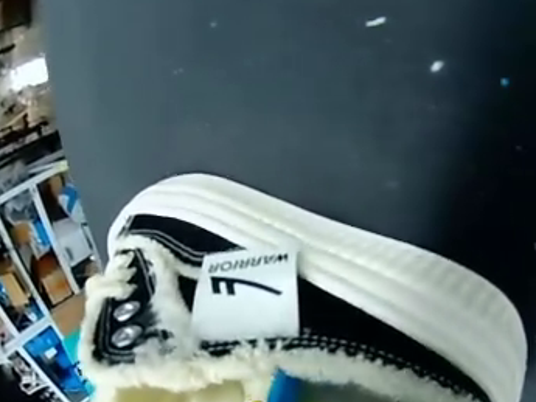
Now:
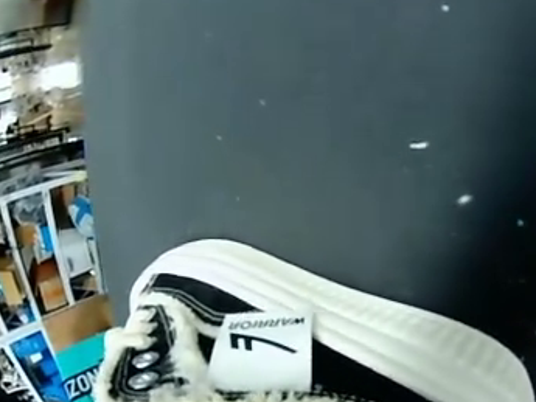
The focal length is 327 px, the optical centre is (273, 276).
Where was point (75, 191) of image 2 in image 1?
[62, 181]
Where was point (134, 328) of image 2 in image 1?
[112, 275]
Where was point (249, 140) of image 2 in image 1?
[207, 62]
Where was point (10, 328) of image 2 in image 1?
[20, 329]
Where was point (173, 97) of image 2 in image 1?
[130, 46]
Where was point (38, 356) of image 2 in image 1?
[52, 351]
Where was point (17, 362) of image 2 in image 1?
[33, 361]
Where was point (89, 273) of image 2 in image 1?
[89, 259]
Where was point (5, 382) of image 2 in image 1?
[25, 384]
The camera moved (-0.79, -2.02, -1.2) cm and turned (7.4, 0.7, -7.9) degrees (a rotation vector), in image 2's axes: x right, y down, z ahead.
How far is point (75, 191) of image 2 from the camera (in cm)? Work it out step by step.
In image 1: (62, 181)
Lens distortion: too large to triangulate
Depth by eye ≈ 219.0 cm
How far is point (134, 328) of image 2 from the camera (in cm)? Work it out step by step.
In image 1: (112, 275)
Lens distortion: too large to triangulate
Depth by eye ≈ 15.5 cm
